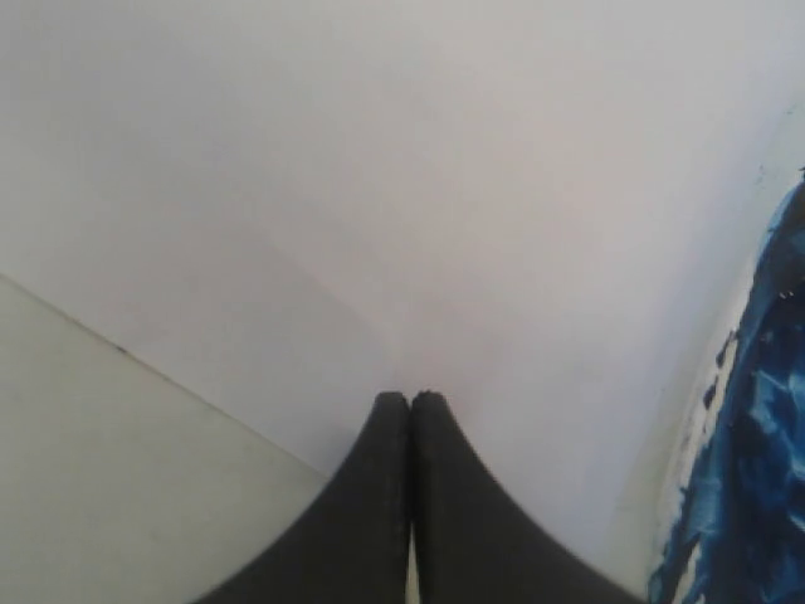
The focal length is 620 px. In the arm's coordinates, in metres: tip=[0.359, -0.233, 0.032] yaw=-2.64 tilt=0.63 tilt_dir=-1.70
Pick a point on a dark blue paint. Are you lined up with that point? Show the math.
Dark blue paint: at (755, 454)
Where the gripper would land if lowered vertically: (388, 433)
Offset right in the image ≈ 0.101 m
Offset up in the image ≈ -0.009 m
Image right, in the arm's axes = (cos(yaw), sin(yaw)) = (cos(-2.64), sin(-2.64)) = (-0.877, -0.481)
Image up, in the arm's axes = (-sin(yaw), cos(yaw)) = (0.481, -0.877)
Move = offset right × image right + offset up × image up = 0.101 × (-0.877, -0.481) + (-0.009) × (0.481, -0.877) = (-0.093, -0.041) m
Target = tip + move = (0.359, -0.233) + (-0.093, -0.041) = (0.266, -0.274) m
Distance to move = √((-0.093)² + (-0.041)²) = 0.102 m
Lined up (within 0.02 m)? 0.102 ≥ 0.02, so no
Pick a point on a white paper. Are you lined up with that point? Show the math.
White paper: at (440, 189)
Where the gripper would land if lowered vertically: (388, 433)
Offset right in the image ≈ 0.013 m
Offset up in the image ≈ 0.053 m
Image right, in the arm's axes = (cos(yaw), sin(yaw)) = (cos(-2.64), sin(-2.64)) = (-0.877, -0.481)
Image up, in the arm's axes = (-sin(yaw), cos(yaw)) = (0.481, -0.877)
Move = offset right × image right + offset up × image up = 0.013 × (-0.877, -0.481) + 0.053 × (0.481, -0.877) = (0.014, -0.053) m
Target = tip + move = (0.359, -0.233) + (0.014, -0.053) = (0.373, -0.286) m
Distance to move = √(0.014² + (-0.053)²) = 0.055 m
Lined up (within 0.02 m)? 0.055 ≥ 0.02, so no
